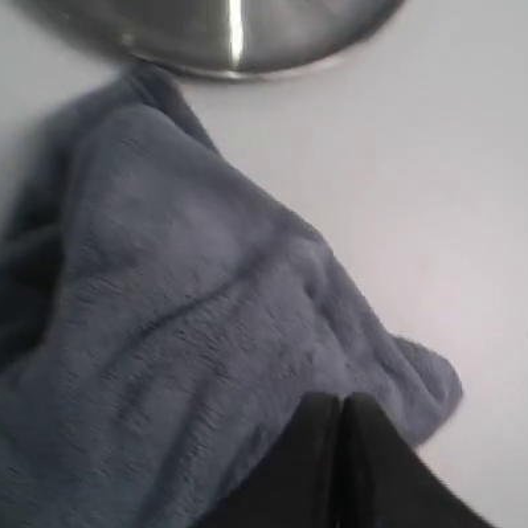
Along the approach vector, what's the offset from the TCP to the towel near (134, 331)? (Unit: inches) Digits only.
3.9
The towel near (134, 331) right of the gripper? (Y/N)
N
